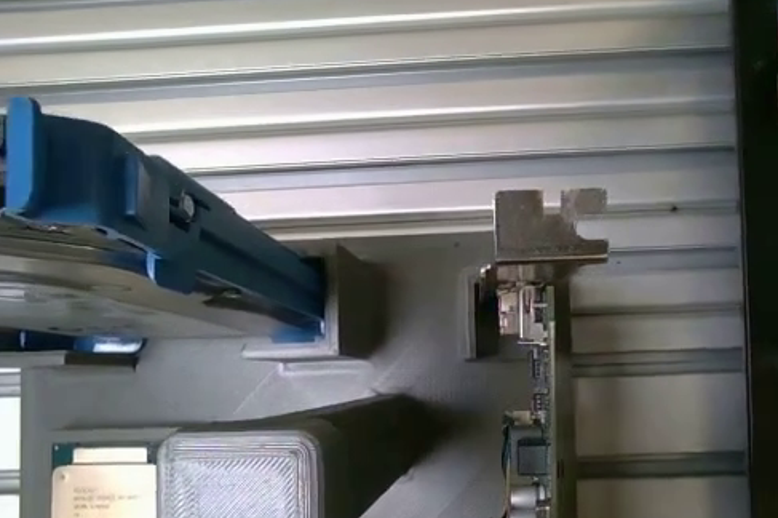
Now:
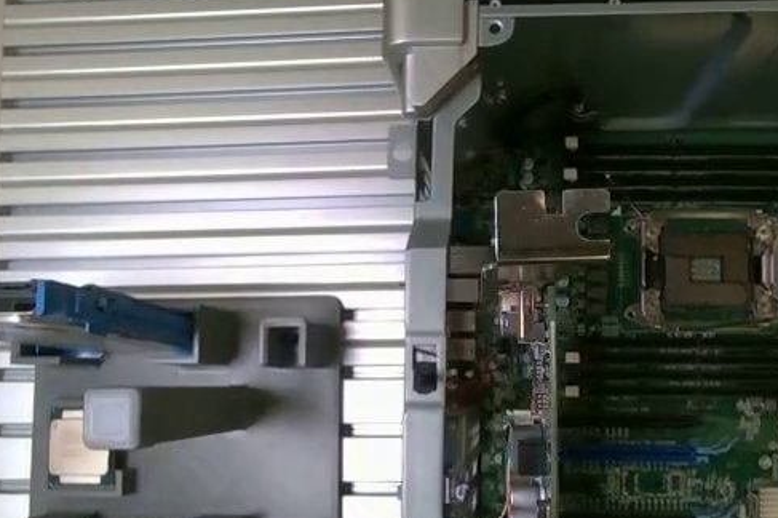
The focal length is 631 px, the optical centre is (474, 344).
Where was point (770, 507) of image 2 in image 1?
out of view
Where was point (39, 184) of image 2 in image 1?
[14, 53]
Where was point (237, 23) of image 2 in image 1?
out of view
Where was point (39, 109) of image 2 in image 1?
out of view
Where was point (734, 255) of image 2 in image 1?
out of view
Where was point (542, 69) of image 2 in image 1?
out of view
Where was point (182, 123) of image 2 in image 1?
out of view
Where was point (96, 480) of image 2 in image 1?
out of view
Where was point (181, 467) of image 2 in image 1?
out of view
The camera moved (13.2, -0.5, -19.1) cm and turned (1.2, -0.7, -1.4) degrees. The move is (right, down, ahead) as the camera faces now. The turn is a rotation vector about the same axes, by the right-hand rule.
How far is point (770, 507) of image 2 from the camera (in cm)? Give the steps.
Same point in image 1: out of view, so can't triangulate
Depth ≈ 38.2 cm
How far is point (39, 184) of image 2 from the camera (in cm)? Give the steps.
Same point in image 1: (14, 53)
Lens distortion: small
Corrected for the turn = (14, 53) rotated by (-1.2, 0.7, 1.4) degrees = (37, 60)
Shift in y = 60 - 184 = -124 px
Pixels from centre = 60 - 344 = -284 px
Depth = (focal length · move down - pixels from centre · move ahead) / shift = (631 · (-0.5) - (-284) · (-19.1)) / (-124) = (-315.5 - 5424.4) / (-124) = -5739.9 / (-124) = 46.3 cm
